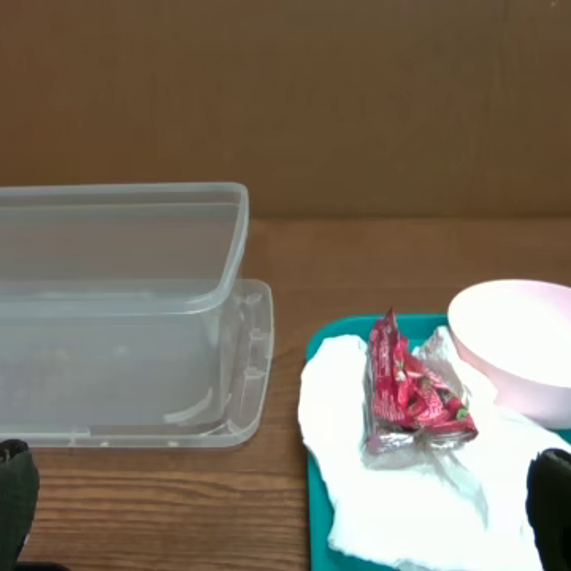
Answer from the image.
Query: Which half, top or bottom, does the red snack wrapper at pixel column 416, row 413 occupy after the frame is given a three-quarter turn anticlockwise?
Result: Bottom.
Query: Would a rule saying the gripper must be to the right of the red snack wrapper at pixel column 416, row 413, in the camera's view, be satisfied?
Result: No.
